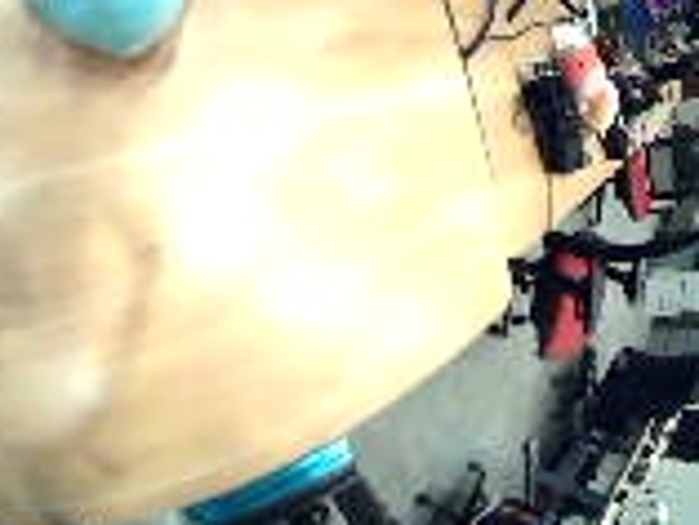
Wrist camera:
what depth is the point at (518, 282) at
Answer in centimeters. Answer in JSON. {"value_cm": 139}
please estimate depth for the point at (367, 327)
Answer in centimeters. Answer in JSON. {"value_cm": 36}
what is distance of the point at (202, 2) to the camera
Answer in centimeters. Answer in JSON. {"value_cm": 21}
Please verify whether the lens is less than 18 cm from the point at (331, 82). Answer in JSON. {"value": false}
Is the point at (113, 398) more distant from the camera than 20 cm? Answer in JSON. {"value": true}
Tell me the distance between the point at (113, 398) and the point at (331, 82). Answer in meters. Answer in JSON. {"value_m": 0.35}
